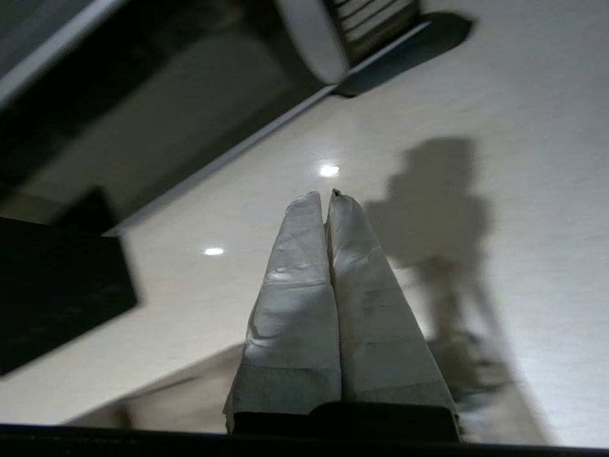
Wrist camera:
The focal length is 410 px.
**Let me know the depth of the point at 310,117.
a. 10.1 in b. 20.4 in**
b

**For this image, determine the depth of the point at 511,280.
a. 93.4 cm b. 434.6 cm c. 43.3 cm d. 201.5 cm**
c

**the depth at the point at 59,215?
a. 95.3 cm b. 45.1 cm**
b

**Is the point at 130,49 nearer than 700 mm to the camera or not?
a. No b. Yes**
b

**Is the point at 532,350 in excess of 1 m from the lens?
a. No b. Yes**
a

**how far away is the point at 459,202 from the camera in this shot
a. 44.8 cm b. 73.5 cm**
a

